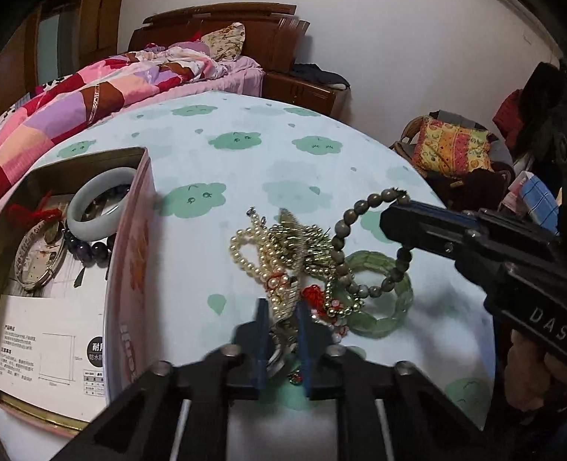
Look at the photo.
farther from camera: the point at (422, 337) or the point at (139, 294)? In this photo, of the point at (422, 337) and the point at (139, 294), the more distant one is the point at (422, 337).
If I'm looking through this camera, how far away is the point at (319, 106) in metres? From the viewpoint of this photo, the point at (319, 106) is 1.352 m away.
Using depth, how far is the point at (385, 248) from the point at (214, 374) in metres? The Euclidean distance from the point at (385, 248) to the point at (214, 374) measures 0.172 m.
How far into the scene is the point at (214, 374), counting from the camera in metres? The camera's distance to the point at (214, 374) comes out to 0.063 m.
